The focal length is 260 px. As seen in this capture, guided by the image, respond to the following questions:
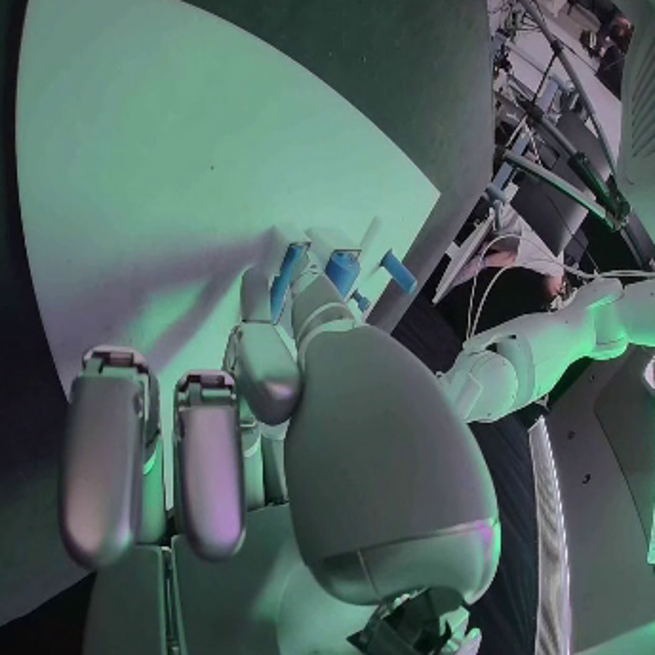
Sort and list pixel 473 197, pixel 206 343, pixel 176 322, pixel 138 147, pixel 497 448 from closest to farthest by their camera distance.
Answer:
1. pixel 138 147
2. pixel 176 322
3. pixel 206 343
4. pixel 473 197
5. pixel 497 448

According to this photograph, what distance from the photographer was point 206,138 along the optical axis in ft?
0.248

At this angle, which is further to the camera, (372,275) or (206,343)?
(372,275)

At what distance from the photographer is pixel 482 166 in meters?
0.440

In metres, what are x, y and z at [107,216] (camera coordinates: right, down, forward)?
(-0.071, -0.031, 0.062)

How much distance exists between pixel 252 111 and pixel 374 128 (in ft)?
0.290

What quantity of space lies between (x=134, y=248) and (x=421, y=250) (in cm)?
44.0

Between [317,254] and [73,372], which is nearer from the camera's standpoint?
[73,372]

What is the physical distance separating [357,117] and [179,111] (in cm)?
9.6

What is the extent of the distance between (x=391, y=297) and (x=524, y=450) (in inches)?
116.66

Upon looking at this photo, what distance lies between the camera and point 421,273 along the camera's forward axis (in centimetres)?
57.9

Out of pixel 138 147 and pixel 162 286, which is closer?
pixel 138 147

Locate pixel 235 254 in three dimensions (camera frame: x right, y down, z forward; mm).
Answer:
(-45, -30, 121)

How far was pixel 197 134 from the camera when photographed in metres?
0.072

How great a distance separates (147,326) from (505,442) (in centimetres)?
303.7

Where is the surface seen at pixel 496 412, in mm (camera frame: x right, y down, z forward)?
(258, 97, 337)

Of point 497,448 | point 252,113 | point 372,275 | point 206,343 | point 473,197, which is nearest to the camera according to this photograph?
point 252,113

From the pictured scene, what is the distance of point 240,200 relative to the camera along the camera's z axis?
10.5cm

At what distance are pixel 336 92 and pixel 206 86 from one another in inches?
2.55

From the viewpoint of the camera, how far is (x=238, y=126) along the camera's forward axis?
83mm

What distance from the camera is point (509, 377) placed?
32.4 cm

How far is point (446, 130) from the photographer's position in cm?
22.0

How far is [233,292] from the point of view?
0.446 feet
